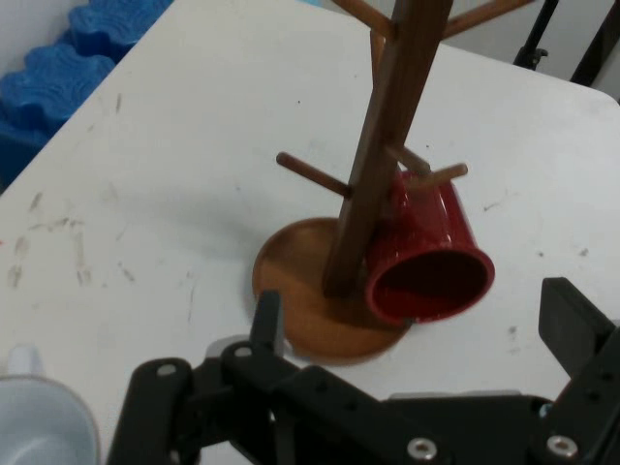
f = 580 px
[request] Would a ruler show the red mug at (429,271) as wider than 200 mm?
(A) Yes
(B) No
[reply] (B) No
